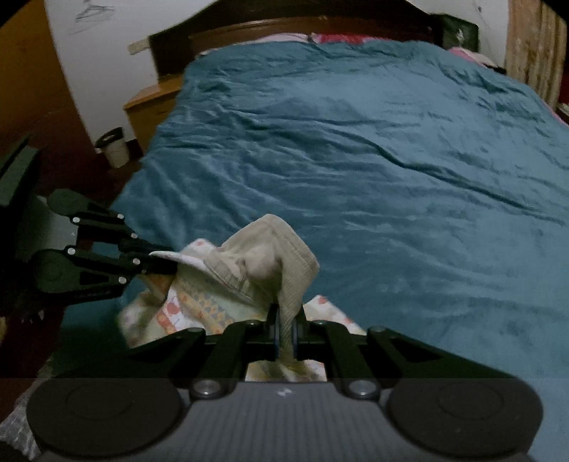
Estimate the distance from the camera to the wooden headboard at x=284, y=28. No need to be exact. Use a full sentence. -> The wooden headboard at x=284, y=28 is at a depth of 130 cm.
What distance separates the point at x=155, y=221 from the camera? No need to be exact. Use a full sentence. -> Looking through the camera, the point at x=155, y=221 is about 40 cm away.
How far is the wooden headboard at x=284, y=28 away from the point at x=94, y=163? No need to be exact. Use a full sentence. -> Going straight from the wooden headboard at x=284, y=28 to the point at x=94, y=163 covers 186 cm.
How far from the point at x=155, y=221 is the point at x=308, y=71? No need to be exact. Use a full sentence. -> The point at x=308, y=71 and the point at x=155, y=221 sit about 97 cm from each other.
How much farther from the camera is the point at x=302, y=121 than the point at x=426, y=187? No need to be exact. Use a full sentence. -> The point at x=302, y=121 is farther from the camera than the point at x=426, y=187 by 18 cm.
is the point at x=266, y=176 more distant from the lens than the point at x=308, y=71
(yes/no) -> No
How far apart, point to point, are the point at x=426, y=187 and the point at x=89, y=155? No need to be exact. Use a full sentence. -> The real-world distance between the point at x=426, y=187 and the point at x=89, y=155 is approximately 241 cm.
